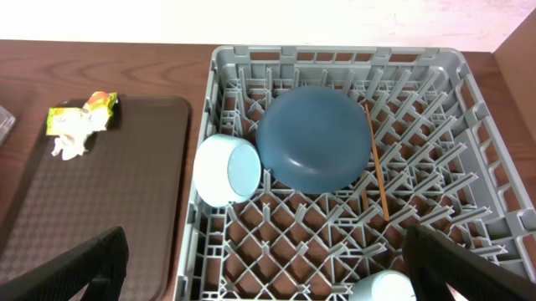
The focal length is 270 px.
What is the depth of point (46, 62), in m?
0.663
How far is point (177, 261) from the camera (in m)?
0.440
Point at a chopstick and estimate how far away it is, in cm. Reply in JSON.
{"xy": [378, 174], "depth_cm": 48.4}
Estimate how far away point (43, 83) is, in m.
0.631
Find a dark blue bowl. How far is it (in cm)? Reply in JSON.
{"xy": [313, 132], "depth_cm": 43.3}
